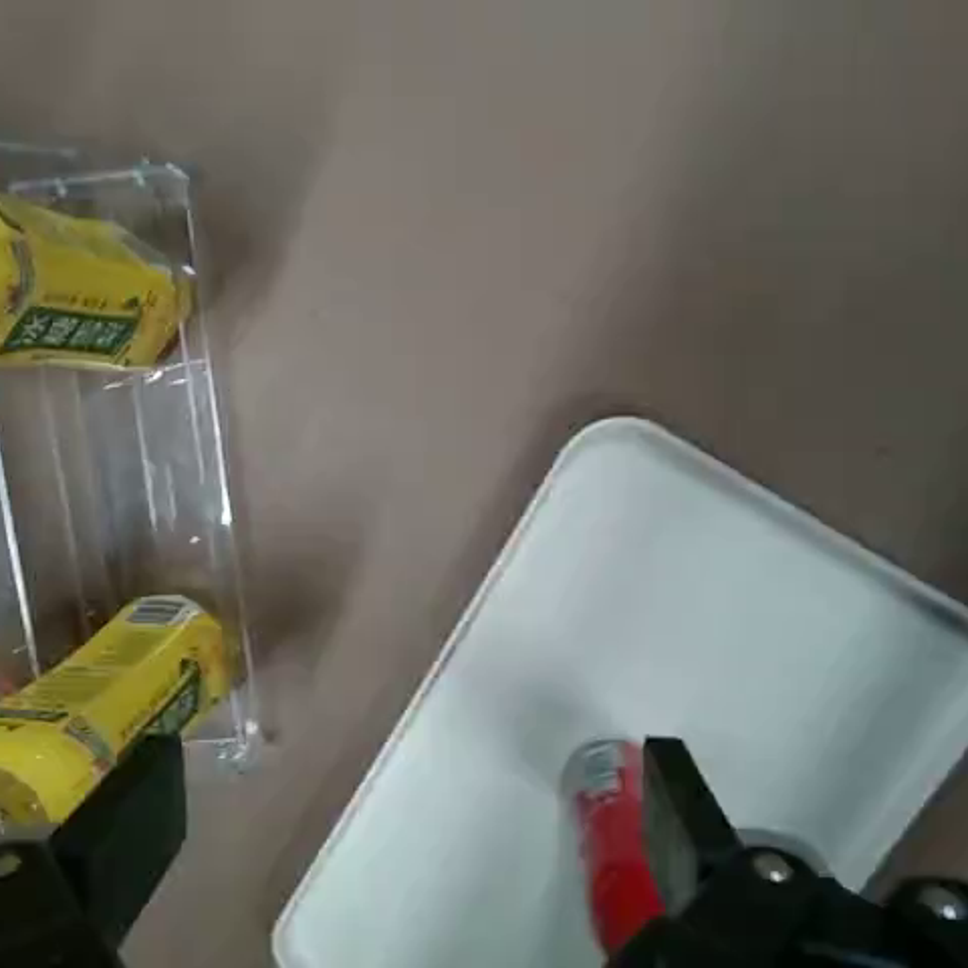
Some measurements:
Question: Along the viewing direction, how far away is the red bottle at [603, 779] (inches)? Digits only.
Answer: 15.5

